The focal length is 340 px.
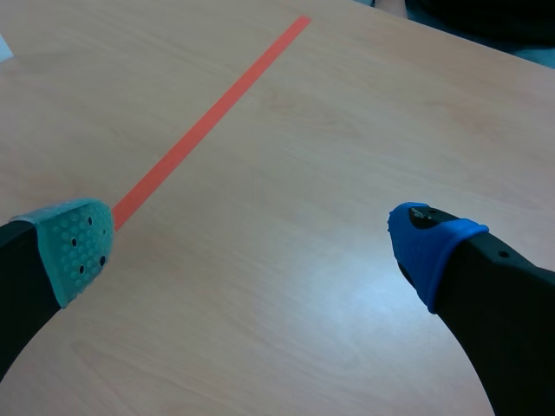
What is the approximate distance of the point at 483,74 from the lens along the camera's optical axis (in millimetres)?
474

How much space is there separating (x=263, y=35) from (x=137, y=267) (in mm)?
367

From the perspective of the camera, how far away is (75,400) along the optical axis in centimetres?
24.9

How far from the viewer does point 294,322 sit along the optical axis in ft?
0.94

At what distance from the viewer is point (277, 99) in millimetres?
421

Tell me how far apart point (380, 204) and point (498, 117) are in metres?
0.22

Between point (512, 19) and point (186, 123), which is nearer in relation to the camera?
point (186, 123)

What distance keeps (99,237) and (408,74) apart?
0.46m

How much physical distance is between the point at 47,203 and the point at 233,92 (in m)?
0.24

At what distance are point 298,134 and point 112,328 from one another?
0.883 feet

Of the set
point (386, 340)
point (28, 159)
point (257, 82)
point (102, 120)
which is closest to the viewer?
point (386, 340)

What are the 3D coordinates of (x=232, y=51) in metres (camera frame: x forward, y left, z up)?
(0.462, 0.069, 0.212)

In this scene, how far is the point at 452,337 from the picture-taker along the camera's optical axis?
0.950 ft

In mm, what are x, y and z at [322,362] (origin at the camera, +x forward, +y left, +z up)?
(273, -32, -127)

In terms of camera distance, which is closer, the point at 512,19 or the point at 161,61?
the point at 161,61

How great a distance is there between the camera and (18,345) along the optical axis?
83 mm

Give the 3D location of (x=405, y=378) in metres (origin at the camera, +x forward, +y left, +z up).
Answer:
(0.271, -0.099, -0.139)

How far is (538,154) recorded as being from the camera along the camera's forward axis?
404 millimetres

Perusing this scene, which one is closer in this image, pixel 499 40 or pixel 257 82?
pixel 257 82

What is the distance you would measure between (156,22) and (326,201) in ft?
1.22

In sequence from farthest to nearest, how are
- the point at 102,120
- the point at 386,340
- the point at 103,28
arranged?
the point at 103,28, the point at 102,120, the point at 386,340

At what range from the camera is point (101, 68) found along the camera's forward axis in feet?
1.41

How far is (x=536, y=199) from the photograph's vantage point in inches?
14.56
